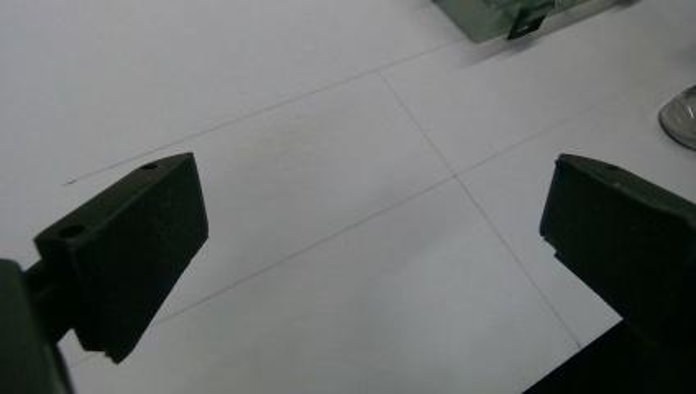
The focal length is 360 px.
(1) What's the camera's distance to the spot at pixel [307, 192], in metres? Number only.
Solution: 0.201
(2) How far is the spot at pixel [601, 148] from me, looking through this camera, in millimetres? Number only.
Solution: 228
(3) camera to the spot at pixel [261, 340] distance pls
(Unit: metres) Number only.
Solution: 0.166
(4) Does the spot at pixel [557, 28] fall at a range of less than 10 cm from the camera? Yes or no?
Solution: no
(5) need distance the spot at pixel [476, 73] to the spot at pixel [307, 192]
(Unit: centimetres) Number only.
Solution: 14.9
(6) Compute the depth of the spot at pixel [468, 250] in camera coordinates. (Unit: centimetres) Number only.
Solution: 19.3
